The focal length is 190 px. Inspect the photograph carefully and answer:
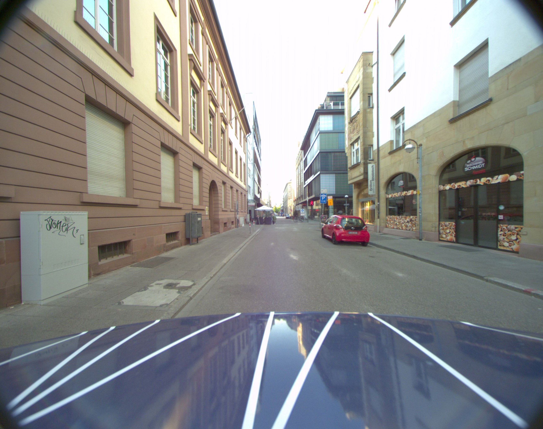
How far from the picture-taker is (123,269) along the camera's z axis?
5.09 metres

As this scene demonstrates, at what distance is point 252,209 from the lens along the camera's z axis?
34172 millimetres

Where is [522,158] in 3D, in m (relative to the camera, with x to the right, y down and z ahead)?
(7.21, -1.67, 5.49)

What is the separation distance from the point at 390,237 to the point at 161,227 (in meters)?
12.1

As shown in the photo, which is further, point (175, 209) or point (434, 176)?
point (434, 176)

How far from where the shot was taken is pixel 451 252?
23.8 feet

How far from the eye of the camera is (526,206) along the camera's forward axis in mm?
5435

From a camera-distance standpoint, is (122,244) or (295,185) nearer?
(122,244)

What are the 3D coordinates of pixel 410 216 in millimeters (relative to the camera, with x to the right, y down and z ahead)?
(8228, -29, 11375)

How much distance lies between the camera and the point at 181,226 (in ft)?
27.0

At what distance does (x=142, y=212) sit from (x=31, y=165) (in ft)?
9.17

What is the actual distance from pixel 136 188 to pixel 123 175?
465mm

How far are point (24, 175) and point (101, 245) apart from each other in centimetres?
189

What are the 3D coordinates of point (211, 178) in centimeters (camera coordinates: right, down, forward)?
(-396, -244, 1233)

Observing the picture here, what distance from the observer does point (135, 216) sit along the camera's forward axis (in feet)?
18.4

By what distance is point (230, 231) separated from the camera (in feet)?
52.9

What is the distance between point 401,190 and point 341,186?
16259 millimetres

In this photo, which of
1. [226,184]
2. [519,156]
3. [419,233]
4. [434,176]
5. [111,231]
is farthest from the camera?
[226,184]

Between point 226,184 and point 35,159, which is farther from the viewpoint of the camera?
point 226,184

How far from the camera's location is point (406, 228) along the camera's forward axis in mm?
10849

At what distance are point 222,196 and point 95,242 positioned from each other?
1168cm

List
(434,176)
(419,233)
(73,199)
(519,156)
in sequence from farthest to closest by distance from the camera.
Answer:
(419,233) > (434,176) > (519,156) > (73,199)

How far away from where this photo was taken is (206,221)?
37.4ft
